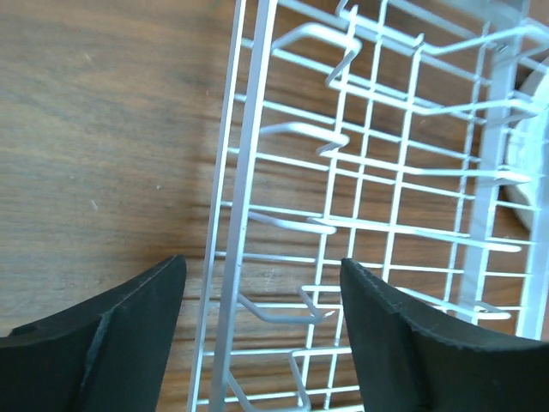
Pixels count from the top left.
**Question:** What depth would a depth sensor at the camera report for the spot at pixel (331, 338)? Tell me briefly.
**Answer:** The depth is 0.250 m.

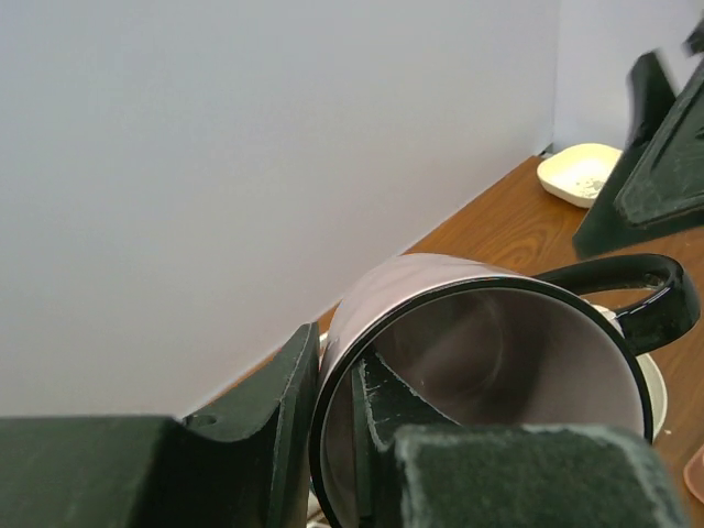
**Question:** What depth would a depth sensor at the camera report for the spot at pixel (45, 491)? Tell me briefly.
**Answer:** The depth is 0.030 m.

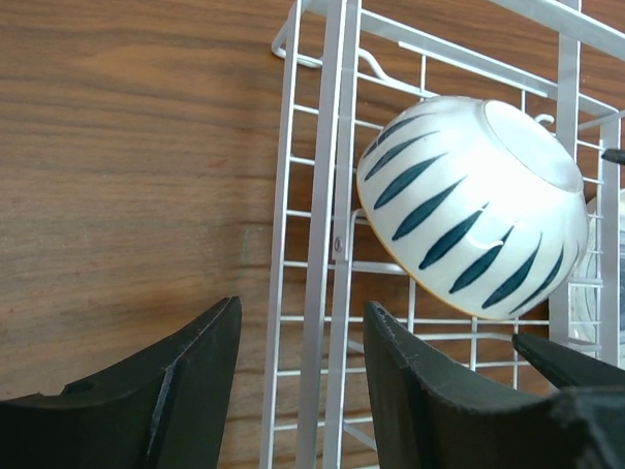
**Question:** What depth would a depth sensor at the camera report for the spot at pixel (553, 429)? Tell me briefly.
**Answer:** The depth is 0.034 m.

